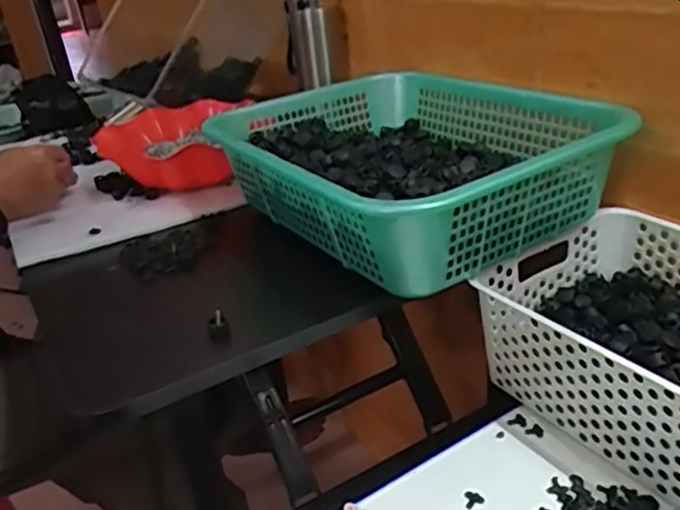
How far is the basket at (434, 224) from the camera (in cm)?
68.0
